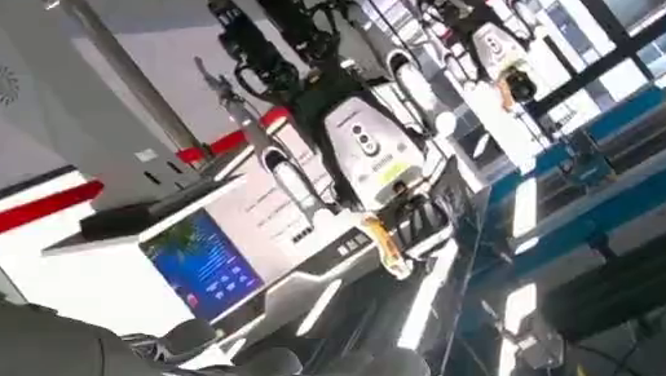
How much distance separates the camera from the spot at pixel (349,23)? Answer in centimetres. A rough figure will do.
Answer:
220 centimetres
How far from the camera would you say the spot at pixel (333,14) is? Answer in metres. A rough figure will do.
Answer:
2.22 metres
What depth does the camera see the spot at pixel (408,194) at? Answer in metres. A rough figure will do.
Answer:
2.17 metres
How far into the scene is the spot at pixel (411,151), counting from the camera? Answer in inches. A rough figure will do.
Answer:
82 inches
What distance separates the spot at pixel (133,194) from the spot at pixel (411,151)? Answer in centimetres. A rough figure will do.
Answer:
110 centimetres
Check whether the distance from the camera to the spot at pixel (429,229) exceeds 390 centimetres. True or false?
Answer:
False
